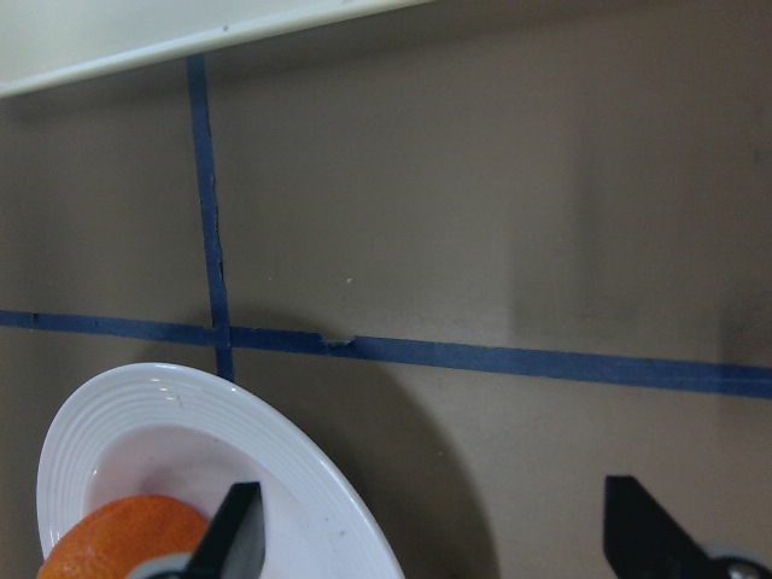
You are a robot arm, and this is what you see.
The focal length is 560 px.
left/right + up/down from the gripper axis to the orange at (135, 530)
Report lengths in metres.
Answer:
left 0.126 m, then down 0.061 m
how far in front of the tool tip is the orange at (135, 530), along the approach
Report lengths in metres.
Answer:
roughly 0.085 m
